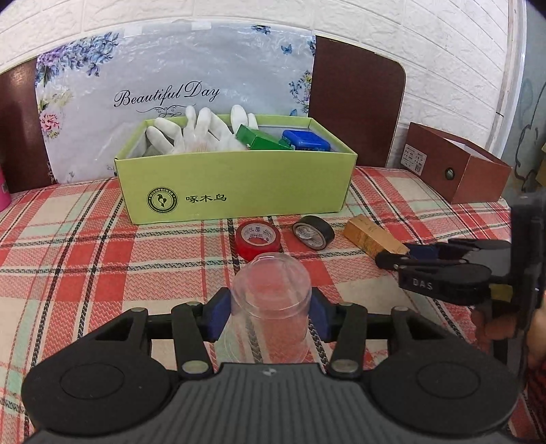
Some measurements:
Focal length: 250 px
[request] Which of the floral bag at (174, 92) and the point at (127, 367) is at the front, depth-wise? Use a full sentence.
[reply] For the floral bag at (174, 92) versus the point at (127, 367), closer to the camera is the point at (127, 367).
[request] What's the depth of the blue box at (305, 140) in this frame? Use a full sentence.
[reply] The blue box at (305, 140) has a depth from the camera of 32.6 centimetres.
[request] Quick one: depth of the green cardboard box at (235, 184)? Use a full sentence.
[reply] In camera coordinates, the green cardboard box at (235, 184) has a depth of 27.5 centimetres.
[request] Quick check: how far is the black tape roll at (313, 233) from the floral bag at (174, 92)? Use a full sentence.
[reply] The 3D distance between the black tape roll at (313, 233) and the floral bag at (174, 92) comes to 29.8 centimetres.
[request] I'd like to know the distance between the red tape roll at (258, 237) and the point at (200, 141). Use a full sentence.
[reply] The real-world distance between the red tape roll at (258, 237) and the point at (200, 141) is approximately 15.9 centimetres.
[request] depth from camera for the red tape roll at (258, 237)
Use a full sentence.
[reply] Measured from the camera, the red tape roll at (258, 237) is 26.2 centimetres away.
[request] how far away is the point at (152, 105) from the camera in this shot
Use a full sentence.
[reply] The distance between the lens and the point at (152, 105) is 33.4 centimetres.
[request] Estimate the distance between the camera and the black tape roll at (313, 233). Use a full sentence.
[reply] The z-distance from the camera to the black tape roll at (313, 233) is 27.2 centimetres.
